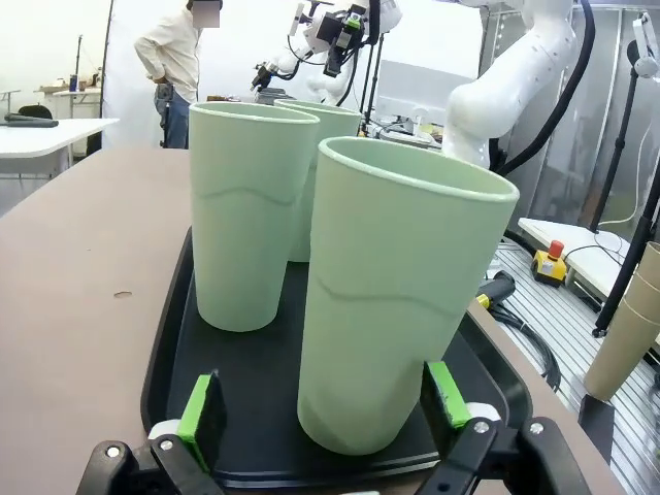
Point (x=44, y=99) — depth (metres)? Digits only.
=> 2.93
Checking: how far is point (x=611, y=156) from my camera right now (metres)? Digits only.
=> 2.24
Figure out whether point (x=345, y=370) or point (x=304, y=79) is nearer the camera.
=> point (x=345, y=370)
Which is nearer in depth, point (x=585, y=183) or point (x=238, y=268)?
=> point (x=238, y=268)
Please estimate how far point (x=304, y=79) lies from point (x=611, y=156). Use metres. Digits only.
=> 2.46
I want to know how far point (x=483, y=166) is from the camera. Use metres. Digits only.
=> 0.71
